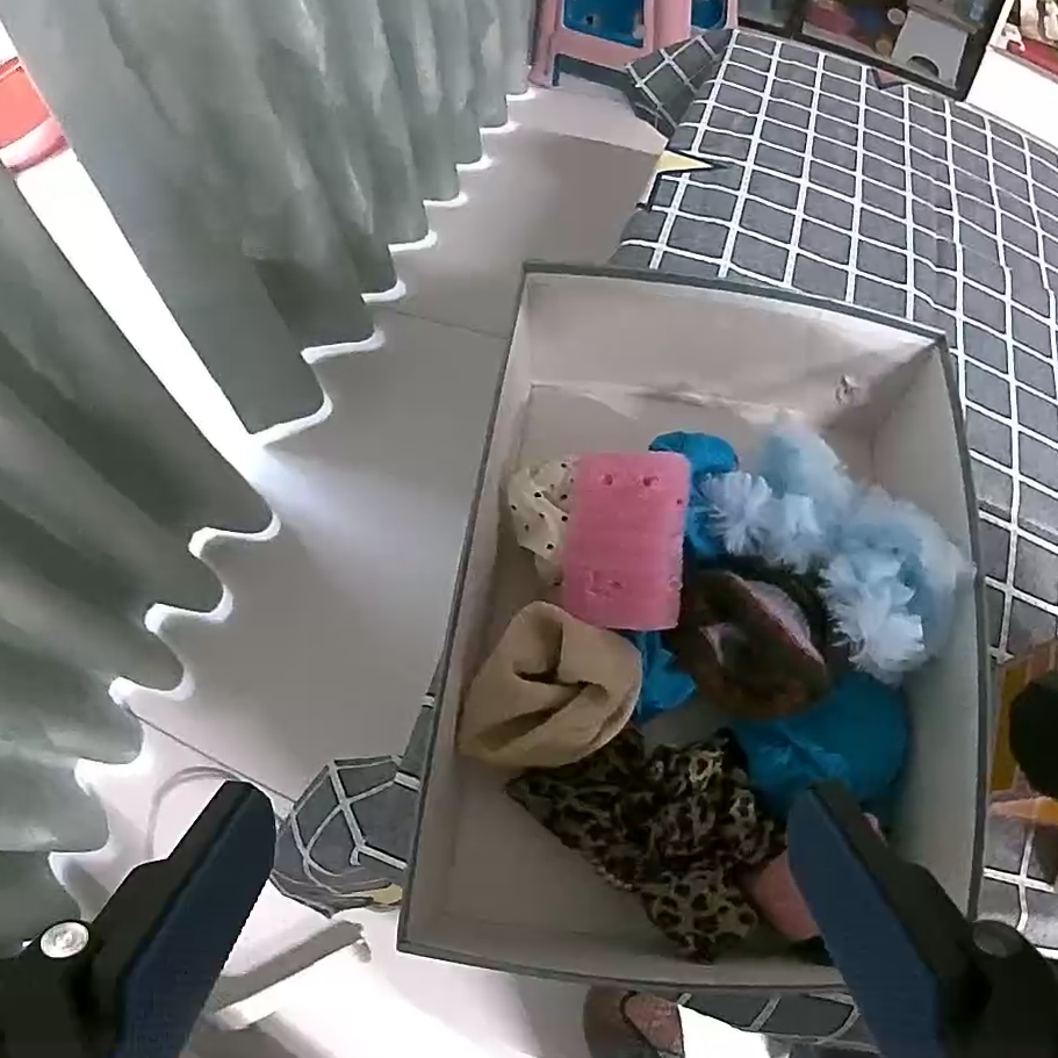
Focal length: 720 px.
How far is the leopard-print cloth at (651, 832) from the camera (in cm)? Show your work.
True size ≈ 7.2 cm
Edge pixels: (609, 880), (728, 748)
Size in pixels = √((728 - 609)² + (880 - 748)²) = 178 px
Depth = focal length × true size / size in pixels = 720 × 7.2 / 178 = 29.1 cm
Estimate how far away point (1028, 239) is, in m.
0.417
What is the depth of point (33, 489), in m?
0.565
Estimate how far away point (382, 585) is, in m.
0.929
